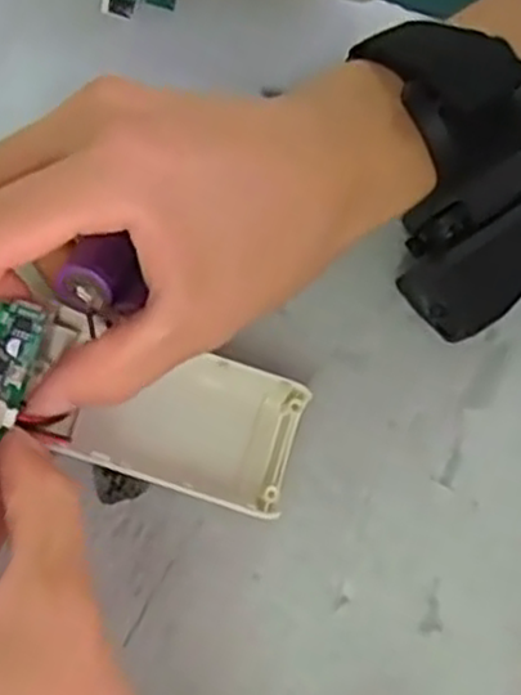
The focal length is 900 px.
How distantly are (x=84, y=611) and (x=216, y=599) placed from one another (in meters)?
0.08

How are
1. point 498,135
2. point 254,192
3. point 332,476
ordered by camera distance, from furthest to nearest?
point 332,476
point 498,135
point 254,192

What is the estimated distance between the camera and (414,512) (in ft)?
0.97

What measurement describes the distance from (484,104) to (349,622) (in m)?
0.16

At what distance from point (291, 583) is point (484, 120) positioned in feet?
0.49

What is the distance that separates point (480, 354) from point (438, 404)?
0.02m

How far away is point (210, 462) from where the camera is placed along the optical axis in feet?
0.94

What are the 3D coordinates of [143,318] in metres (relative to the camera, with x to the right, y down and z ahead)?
(-0.031, -0.008, 0.239)

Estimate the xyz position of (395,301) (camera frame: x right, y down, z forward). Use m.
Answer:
(0.045, -0.016, 0.307)

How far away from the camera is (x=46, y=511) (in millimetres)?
221

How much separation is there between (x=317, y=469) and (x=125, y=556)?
67mm

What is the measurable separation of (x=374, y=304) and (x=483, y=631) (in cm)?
10.8

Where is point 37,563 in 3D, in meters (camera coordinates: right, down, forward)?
(-0.053, 0.051, 0.213)

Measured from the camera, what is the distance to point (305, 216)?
24.5 centimetres

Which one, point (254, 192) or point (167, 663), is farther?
point (167, 663)

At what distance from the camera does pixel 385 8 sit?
32.7cm

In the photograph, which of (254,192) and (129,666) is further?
(129,666)

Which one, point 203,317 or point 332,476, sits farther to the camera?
point 332,476

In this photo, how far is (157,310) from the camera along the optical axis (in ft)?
0.78

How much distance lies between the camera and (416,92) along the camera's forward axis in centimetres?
25.5

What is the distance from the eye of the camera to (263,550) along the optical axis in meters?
0.29

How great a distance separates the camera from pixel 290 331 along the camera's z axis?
30.3 centimetres

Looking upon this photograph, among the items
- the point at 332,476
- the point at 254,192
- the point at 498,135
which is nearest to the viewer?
the point at 254,192
